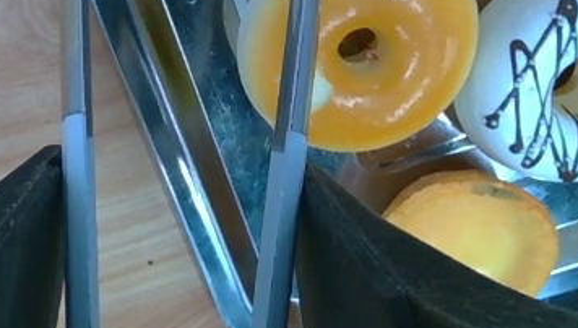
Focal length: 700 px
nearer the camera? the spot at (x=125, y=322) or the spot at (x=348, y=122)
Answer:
The spot at (x=348, y=122)
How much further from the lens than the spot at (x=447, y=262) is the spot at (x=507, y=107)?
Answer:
11.9 cm
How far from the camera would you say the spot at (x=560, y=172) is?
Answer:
22.9 cm
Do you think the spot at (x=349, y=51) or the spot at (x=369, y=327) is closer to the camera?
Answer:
The spot at (x=369, y=327)
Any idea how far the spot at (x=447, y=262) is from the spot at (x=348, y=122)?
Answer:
11.6 cm
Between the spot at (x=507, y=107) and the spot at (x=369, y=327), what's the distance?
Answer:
14.5 cm
